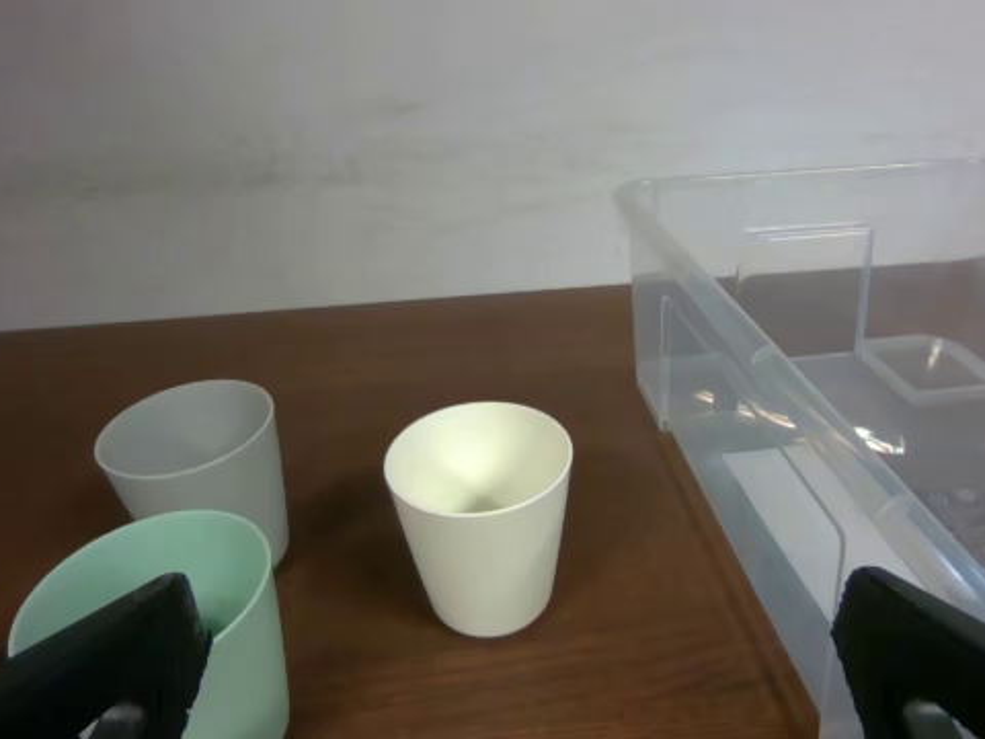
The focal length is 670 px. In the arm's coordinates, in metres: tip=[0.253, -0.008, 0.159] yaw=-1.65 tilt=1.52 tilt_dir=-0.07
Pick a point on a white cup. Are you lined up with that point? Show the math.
White cup: at (477, 460)
Where the gripper would land if lowered straight down: below the picture
Offset right in the picture ≈ -0.028 m
Offset up in the picture ≈ 0.187 m
Picture right, in the arm's axes = (cos(yaw), sin(yaw)) = (cos(-1.65), sin(-1.65)) = (-0.079, -0.997)
Picture up, in the arm's axes = (-sin(yaw), cos(yaw)) = (0.997, -0.079)
Move = offset right * picture right + offset up * picture up = -0.028 * (-0.079, -0.997) + 0.187 * (0.997, -0.079) = (0.189, 0.013) m
Goal = tip + move = (0.253, -0.008) + (0.189, 0.013) = (0.442, 0.005) m
Length of the move = sqrt(0.189^2 + 0.013^2) = 0.189 m
Lined up (within 0.02 m)? 0.189 >= 0.02, so no
